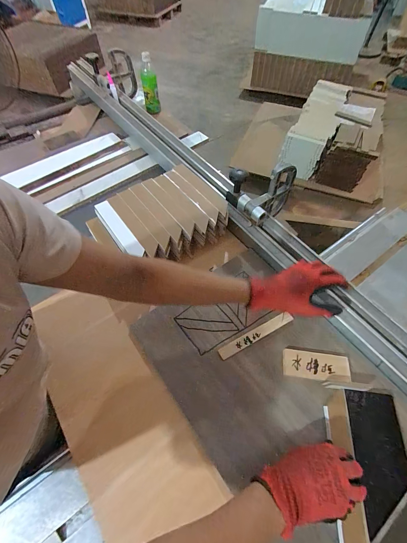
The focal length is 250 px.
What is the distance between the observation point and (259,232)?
64.1 cm

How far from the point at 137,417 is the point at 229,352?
0.700 feet

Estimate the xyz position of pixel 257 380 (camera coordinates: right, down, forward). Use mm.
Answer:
(105, 213, 482)

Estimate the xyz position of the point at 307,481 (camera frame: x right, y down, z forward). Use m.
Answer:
(0.142, 0.286, 0.337)

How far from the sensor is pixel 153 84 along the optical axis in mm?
1033

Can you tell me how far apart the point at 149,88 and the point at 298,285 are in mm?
1066

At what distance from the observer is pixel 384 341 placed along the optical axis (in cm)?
49.5

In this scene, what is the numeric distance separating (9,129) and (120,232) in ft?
2.70

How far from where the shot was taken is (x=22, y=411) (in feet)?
1.06

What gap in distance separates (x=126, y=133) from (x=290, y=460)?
1184mm

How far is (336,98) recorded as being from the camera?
6.173 ft

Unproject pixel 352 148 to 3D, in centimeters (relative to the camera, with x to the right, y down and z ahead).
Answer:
(94.5, -77.8, 157.4)

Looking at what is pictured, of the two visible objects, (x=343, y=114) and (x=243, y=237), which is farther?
(x=343, y=114)

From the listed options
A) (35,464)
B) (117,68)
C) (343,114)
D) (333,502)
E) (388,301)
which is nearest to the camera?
(333,502)

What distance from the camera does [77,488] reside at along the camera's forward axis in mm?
425

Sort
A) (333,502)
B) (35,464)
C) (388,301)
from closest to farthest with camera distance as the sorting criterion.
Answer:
(333,502) < (35,464) < (388,301)

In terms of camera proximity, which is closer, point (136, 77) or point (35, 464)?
point (35, 464)

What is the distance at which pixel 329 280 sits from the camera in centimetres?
45.0

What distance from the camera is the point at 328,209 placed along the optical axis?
191.8 centimetres

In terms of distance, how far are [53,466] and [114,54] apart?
131.0 centimetres

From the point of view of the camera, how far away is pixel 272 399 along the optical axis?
46.8 cm

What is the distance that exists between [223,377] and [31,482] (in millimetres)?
378

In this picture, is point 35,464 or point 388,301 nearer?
point 35,464
